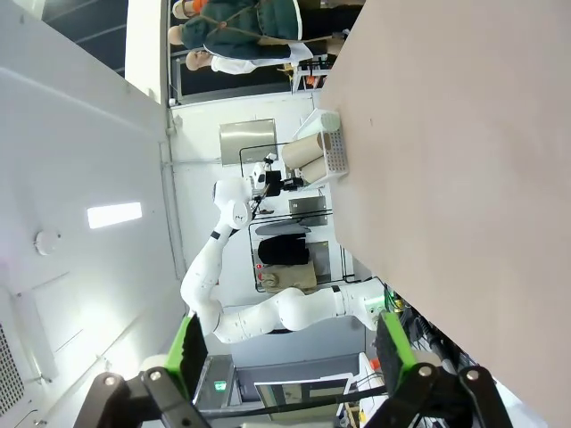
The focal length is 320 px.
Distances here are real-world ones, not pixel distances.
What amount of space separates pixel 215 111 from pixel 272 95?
2.648ft

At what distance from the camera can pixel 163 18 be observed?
12.554ft

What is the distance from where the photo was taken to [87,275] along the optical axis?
6.966 feet

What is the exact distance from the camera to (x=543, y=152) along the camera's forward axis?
8.15 inches

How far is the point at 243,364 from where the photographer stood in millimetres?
4359

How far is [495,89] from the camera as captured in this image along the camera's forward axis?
254mm

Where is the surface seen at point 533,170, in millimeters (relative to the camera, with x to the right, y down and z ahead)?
(218, -49, 224)

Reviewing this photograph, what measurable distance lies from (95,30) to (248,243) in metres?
3.899

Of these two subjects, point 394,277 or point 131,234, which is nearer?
point 394,277

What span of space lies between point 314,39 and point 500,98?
1.973 m

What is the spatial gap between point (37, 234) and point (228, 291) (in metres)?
3.143

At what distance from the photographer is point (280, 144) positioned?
4.211m

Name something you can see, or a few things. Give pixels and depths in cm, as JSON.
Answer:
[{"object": "basket", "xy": [326, 152], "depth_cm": 92.5}]

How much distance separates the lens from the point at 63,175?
1.872 meters

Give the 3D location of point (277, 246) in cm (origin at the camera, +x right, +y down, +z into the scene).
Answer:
(-14.4, 27.2, 429.1)

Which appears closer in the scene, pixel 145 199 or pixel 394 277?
pixel 394 277

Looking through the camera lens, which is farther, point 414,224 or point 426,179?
point 414,224

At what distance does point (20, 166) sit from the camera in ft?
4.579
